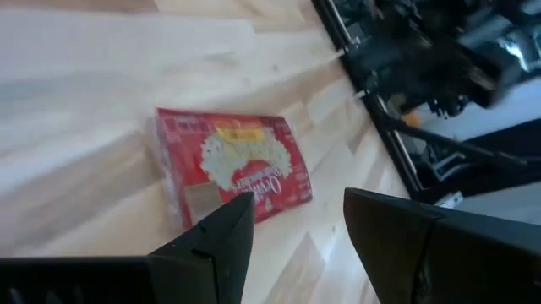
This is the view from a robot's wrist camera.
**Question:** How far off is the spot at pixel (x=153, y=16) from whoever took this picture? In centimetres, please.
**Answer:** Approximately 25.1 cm

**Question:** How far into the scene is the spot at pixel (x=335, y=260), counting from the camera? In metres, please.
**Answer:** Approximately 0.342 m

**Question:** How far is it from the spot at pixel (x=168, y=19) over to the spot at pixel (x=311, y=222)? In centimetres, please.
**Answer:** Approximately 26.9 cm

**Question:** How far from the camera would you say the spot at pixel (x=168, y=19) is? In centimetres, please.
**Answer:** Approximately 26.6 cm

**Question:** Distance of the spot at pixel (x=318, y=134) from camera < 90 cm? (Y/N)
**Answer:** Y

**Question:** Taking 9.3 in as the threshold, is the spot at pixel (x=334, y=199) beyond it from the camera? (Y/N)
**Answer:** Y

